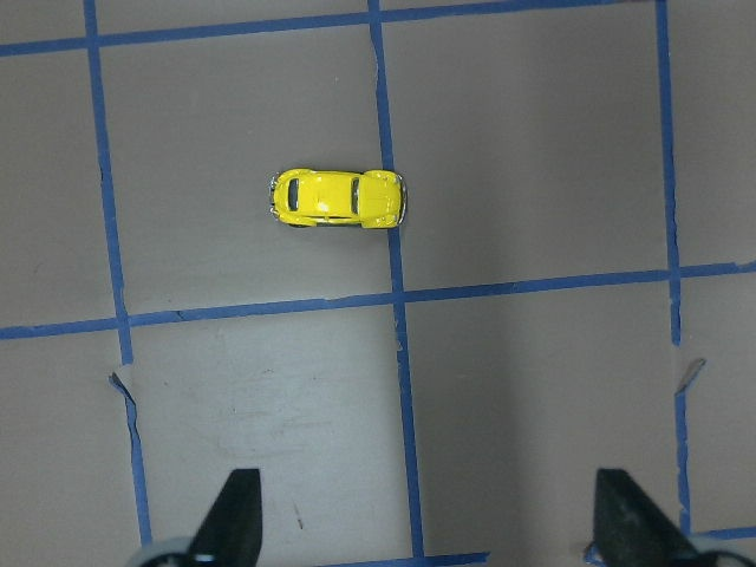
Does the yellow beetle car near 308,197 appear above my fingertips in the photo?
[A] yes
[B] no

[A] yes

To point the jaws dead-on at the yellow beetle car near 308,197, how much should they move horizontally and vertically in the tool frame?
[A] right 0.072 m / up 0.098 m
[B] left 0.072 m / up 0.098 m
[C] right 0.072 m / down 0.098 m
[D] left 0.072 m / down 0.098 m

[B] left 0.072 m / up 0.098 m

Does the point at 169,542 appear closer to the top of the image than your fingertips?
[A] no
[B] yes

[A] no

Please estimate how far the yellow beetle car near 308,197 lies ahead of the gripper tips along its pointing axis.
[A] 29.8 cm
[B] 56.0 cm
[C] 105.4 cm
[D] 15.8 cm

[A] 29.8 cm

